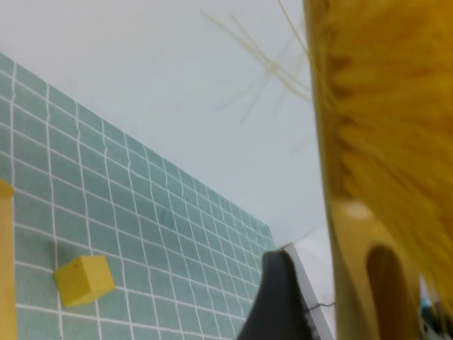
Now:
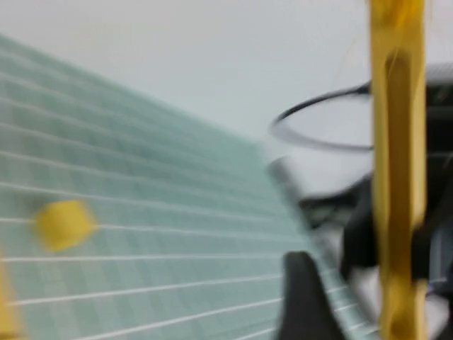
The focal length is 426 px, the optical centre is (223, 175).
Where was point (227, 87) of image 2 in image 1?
[228, 171]
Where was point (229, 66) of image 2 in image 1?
[233, 152]
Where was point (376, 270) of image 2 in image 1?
moved
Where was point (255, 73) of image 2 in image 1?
[255, 162]
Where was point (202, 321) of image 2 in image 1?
out of view
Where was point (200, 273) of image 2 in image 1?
out of view
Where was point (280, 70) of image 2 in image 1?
[279, 163]
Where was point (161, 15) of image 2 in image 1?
[181, 97]
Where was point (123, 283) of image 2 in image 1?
out of view
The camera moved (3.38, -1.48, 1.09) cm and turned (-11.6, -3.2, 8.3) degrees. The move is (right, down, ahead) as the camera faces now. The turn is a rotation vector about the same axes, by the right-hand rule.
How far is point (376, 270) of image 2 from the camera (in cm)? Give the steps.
In image 1: it moved, so can't triangulate
Depth by eye ≈ 19.1 cm
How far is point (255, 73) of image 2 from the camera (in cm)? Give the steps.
In image 1: (255, 162)
Lens distortion: small
Corrected for the turn = (255, 162) rotated by (11.6, 3.2, -8.3) degrees = (272, 67)
Disparity in x = 272 − 255 = 17 px
Pixels from centre = 272 − 223 = 49 px
Depth = (focal length × move right − pixels from centre × move ahead) / disparity = (426 × 3.38 − 49 × 1.09) / 17 = (1439.88 − 53.41) / 17 = 1386.47 / 17 = 81.6 cm
